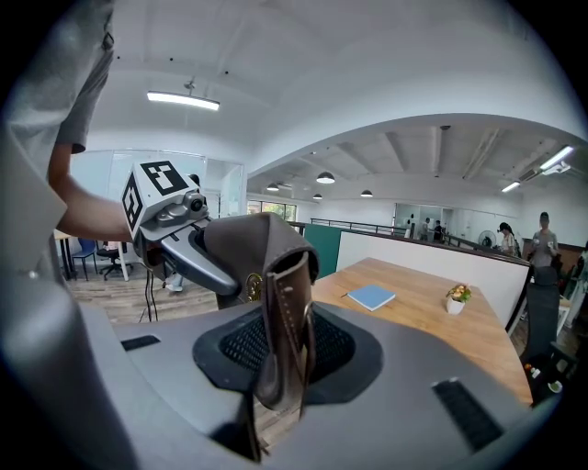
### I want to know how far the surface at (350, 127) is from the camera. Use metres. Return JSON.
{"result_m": 1.371}

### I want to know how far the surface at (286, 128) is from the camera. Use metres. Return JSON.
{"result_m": 2.354}

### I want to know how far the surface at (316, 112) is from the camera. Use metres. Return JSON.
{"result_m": 1.772}

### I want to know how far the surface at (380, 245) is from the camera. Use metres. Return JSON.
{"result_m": 1.188}

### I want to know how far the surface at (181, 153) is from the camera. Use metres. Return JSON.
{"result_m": 2.352}

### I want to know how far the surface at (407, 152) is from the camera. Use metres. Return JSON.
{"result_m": 3.801}

